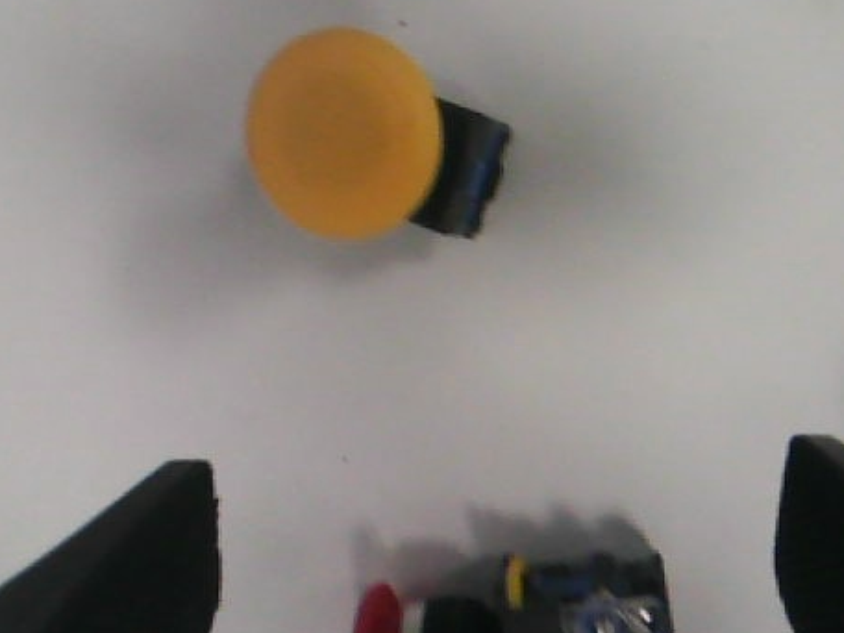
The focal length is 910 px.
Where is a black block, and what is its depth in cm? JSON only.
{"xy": [463, 171], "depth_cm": 20.7}
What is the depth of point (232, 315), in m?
0.255
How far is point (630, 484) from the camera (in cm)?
23.6
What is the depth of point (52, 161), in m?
0.262
